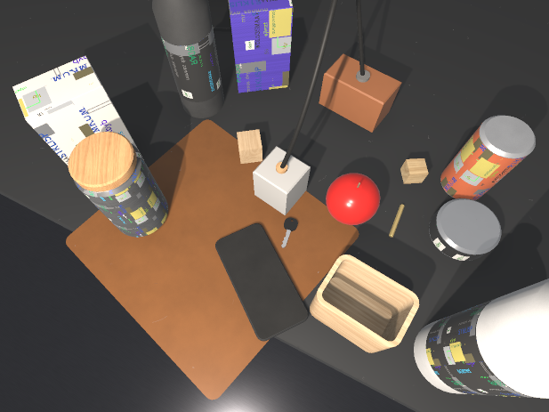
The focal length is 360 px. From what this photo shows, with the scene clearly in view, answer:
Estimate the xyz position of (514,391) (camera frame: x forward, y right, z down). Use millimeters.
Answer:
(318, 207, 161)

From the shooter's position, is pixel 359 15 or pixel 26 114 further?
pixel 359 15

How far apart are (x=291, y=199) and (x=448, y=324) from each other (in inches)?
9.92

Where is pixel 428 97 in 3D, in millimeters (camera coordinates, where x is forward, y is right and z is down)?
(664, 267, -187)

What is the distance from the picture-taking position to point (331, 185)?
0.525 metres

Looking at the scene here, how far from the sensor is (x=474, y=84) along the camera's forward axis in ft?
2.223

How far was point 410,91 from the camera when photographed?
0.670 metres

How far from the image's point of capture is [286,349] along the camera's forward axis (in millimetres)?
1217

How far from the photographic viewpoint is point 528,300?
10.99 inches

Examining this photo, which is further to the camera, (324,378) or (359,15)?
(324,378)

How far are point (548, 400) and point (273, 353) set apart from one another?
0.874m

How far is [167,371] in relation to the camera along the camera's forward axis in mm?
1176

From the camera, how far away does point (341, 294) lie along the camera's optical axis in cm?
50.0

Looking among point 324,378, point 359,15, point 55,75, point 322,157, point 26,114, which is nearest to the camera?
point 26,114

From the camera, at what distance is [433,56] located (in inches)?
27.88

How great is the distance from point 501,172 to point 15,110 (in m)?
0.801

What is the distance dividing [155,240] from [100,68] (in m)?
0.392
